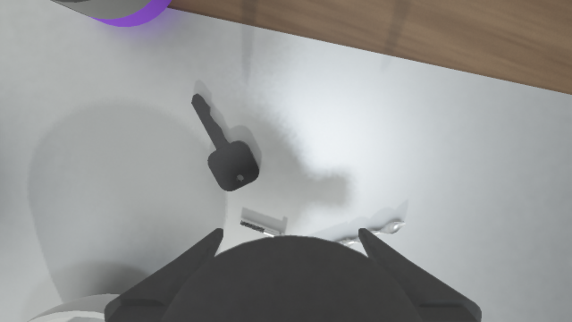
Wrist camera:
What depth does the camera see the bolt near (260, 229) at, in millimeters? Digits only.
167
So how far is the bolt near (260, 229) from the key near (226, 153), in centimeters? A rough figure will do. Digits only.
5
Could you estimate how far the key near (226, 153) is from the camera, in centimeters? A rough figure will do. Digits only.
16
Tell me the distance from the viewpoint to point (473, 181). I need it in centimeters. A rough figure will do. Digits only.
17
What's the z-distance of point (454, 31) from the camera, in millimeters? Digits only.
151
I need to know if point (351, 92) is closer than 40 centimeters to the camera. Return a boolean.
True
